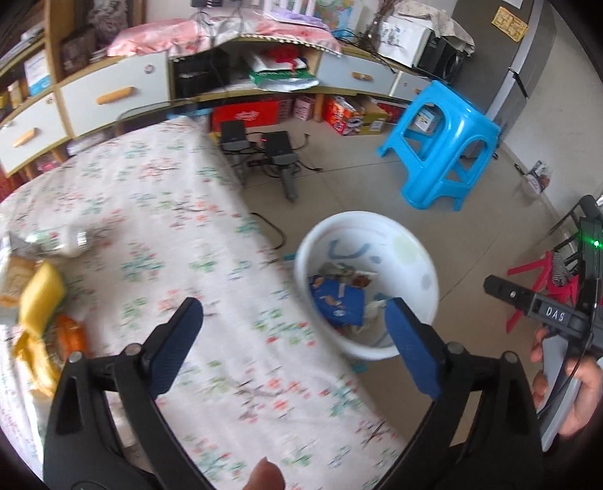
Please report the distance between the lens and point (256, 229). Roughly 9.9 inches.
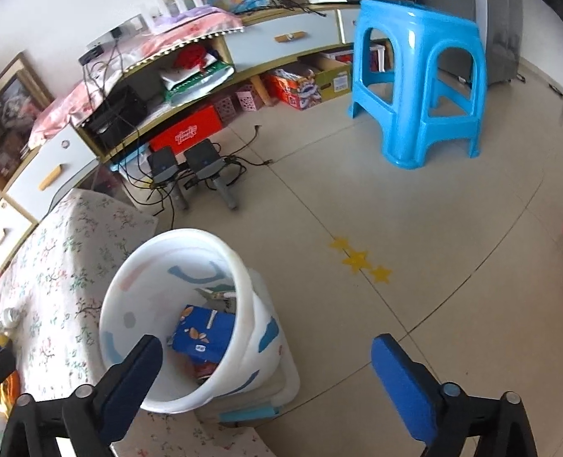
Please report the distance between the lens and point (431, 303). Roughly 17.5 inches.
